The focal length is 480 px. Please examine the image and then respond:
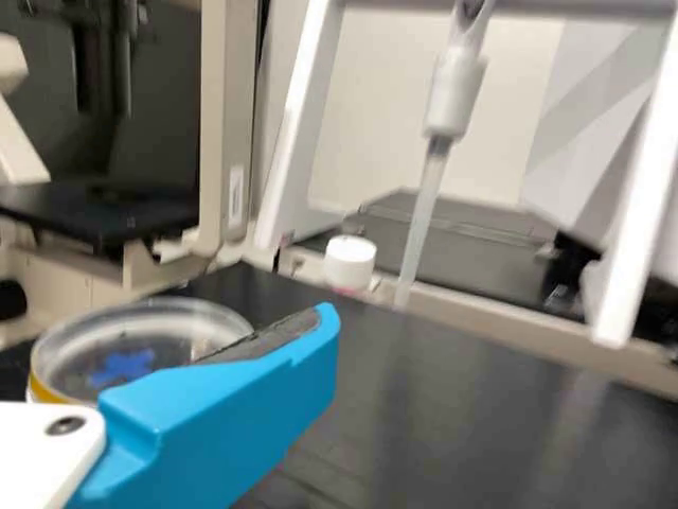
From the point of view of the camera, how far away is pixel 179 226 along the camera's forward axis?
43.0 centimetres

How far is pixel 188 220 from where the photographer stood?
436mm
